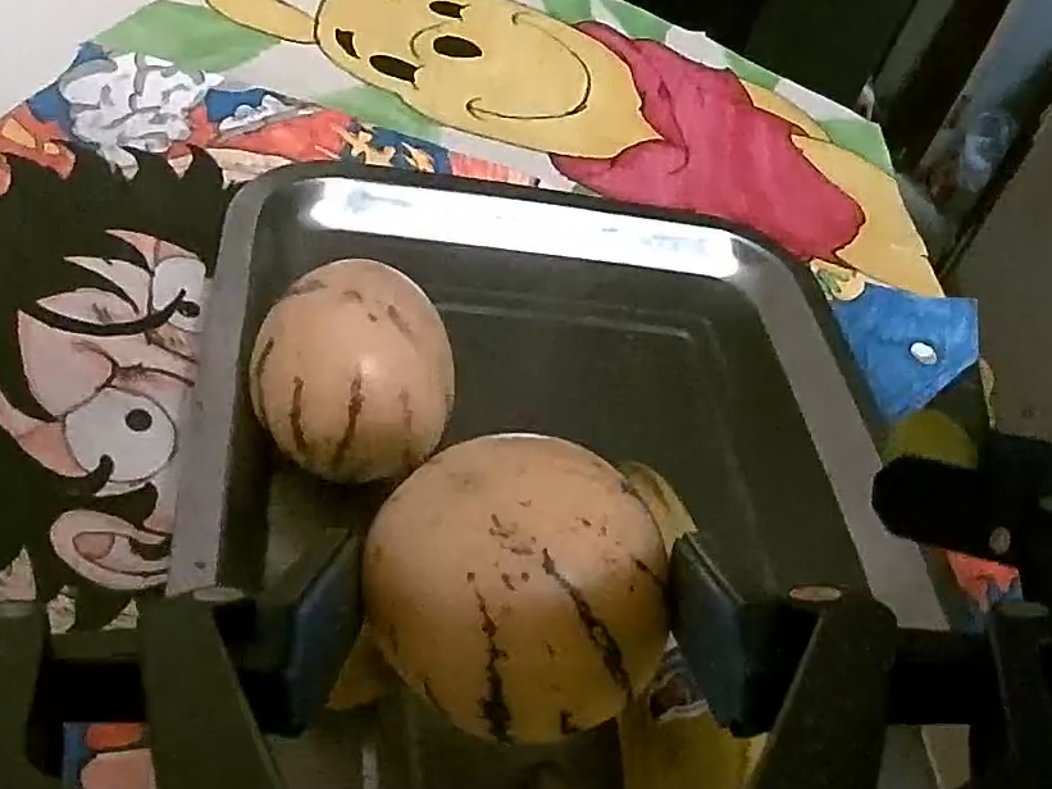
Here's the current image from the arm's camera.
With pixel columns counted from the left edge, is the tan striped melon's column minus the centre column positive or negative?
negative
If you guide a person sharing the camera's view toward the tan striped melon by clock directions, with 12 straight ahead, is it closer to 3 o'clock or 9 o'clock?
9 o'clock
